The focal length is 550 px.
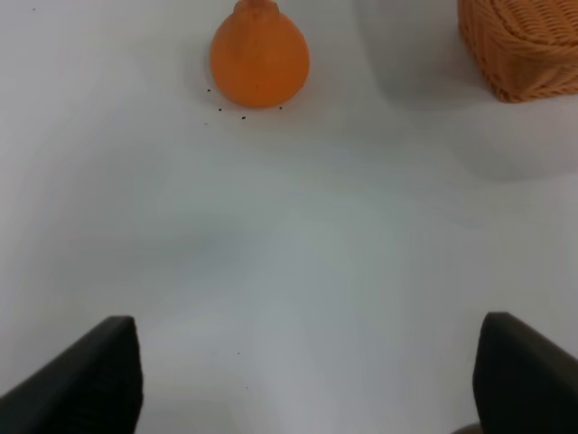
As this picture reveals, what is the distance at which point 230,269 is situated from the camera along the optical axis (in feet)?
1.29

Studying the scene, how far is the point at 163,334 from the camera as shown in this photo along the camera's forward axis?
370 mm

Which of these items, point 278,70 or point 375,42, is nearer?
point 278,70

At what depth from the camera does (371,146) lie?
17.53 inches

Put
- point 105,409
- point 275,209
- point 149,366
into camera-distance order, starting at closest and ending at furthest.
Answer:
point 105,409 < point 149,366 < point 275,209

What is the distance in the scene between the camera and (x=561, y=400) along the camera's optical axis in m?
0.09

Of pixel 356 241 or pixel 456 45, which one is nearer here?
pixel 356 241

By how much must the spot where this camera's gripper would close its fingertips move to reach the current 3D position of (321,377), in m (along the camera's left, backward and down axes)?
(-0.014, -0.224, 0.069)

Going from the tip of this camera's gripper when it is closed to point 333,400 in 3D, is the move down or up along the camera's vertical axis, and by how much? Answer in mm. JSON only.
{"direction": "down", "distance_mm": 81}

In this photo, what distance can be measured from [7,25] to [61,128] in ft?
0.56

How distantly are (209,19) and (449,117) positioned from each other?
25.8cm

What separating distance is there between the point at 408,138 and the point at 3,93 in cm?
36.6

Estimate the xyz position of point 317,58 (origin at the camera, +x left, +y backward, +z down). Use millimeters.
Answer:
(-22, -506, -149)

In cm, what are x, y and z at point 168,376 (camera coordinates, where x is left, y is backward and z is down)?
(8.1, -35.5, 10.0)

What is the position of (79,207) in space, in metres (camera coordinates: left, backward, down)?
(0.167, -0.430, -0.010)

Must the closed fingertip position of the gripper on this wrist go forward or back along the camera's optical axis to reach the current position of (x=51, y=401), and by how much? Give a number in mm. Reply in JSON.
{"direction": "back", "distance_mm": 38}

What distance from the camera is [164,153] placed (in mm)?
455

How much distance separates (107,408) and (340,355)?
0.867 feet

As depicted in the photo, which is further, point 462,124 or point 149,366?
point 462,124

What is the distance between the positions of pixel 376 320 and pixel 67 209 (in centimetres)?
25.1

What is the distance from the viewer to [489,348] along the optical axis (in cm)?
11.6

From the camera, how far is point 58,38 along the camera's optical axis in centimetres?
54.2

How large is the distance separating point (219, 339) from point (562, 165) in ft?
0.94

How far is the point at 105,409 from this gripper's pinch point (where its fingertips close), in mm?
44

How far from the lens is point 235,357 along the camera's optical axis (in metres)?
0.36

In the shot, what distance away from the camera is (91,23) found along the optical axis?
55.1 cm

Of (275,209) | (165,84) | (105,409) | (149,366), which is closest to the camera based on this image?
(105,409)
